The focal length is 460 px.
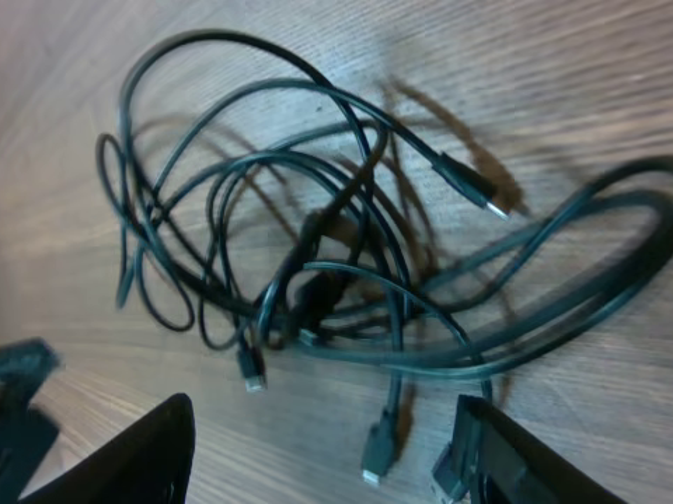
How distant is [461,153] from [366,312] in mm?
76

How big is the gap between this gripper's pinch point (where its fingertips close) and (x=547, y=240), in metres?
0.088

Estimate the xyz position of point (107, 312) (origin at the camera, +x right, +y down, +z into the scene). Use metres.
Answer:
(-0.187, 0.050, 0.367)

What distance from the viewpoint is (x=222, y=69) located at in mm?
222

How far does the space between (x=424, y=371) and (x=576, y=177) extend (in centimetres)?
8.9

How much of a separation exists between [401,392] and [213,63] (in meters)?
0.180

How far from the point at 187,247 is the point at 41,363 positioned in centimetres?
9.8

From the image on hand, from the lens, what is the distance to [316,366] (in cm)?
21.6

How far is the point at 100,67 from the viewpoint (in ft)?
0.995

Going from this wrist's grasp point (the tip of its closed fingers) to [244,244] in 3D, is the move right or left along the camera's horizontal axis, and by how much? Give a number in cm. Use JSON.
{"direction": "left", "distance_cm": 4.6}

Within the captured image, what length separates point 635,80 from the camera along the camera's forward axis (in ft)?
0.387

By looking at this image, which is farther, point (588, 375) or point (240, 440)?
point (240, 440)

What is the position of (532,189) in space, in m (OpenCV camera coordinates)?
(0.060, -0.019, 0.139)

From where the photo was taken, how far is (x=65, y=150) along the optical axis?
367 mm

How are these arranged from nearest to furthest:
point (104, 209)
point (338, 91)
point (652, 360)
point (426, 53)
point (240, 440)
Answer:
point (652, 360) < point (426, 53) < point (338, 91) < point (240, 440) < point (104, 209)

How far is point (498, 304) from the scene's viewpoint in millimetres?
153

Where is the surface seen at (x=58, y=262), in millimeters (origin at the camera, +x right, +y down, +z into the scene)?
(-263, 10, 424)

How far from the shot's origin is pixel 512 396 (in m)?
0.155

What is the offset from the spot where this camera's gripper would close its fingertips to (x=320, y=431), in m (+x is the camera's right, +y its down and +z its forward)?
(-0.007, 0.054, 0.128)

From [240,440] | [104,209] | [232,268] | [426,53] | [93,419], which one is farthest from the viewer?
[93,419]

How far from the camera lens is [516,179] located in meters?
0.142

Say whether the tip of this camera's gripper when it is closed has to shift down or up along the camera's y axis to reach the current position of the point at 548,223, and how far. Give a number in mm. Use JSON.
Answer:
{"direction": "up", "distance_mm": 43}

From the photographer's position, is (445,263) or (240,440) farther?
(240,440)

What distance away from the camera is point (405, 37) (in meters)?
0.157

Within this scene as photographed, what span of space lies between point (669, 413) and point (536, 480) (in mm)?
91

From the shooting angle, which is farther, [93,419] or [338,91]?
[93,419]

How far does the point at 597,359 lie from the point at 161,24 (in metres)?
0.261
